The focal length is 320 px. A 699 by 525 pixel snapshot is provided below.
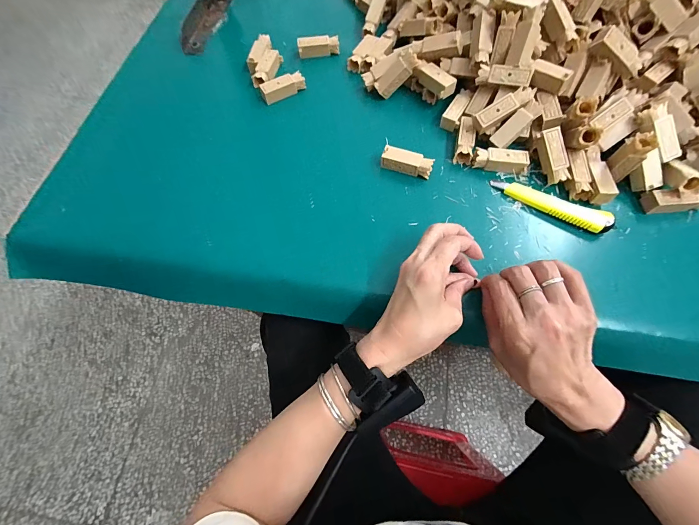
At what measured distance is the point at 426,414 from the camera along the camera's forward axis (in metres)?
0.93

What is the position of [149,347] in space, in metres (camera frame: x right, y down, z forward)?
(-0.656, 0.278, 1.036)

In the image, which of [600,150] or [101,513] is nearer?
[600,150]

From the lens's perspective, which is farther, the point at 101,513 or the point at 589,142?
the point at 101,513

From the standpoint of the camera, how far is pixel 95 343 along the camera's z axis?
3.442 ft

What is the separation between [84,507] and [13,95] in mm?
1769

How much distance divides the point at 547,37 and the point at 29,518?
1545mm

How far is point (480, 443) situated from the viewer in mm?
899

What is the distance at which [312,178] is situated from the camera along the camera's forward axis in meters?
0.40

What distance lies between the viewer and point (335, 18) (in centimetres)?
53.0

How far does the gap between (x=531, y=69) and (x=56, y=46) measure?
2.25 m

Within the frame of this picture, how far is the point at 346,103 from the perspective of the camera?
45.5 cm

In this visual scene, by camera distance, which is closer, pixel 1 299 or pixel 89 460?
pixel 89 460

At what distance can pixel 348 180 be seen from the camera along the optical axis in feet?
1.27

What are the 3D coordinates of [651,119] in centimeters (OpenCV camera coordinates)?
(32.7, -15.5, 34.3)

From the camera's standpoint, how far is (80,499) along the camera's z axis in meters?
0.88

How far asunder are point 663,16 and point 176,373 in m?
1.27

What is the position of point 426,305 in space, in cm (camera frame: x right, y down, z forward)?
(6.6, 3.7, 27.2)

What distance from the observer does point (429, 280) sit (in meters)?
0.27

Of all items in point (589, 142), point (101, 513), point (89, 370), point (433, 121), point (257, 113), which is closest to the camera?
point (589, 142)

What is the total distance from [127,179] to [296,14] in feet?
1.33

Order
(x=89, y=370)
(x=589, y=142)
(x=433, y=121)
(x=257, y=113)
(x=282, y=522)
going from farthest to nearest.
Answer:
(x=89, y=370) → (x=257, y=113) → (x=433, y=121) → (x=589, y=142) → (x=282, y=522)

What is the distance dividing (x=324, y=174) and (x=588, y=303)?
0.987 feet
